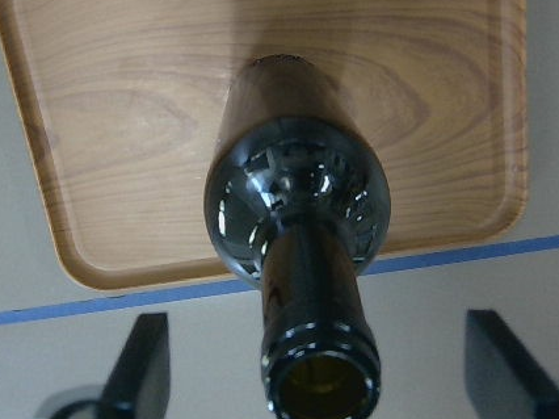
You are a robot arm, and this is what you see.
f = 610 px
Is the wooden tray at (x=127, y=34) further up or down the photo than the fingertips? The wooden tray at (x=127, y=34) is further up in the photo.
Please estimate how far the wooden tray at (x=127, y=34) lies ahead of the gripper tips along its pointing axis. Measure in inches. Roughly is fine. About 9in, forward only.
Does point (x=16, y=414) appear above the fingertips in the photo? No.
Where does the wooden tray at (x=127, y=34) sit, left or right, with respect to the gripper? Going by the photo, left.
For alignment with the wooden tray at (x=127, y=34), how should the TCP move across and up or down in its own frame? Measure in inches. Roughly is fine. Shift 4in to the left and 3in up.
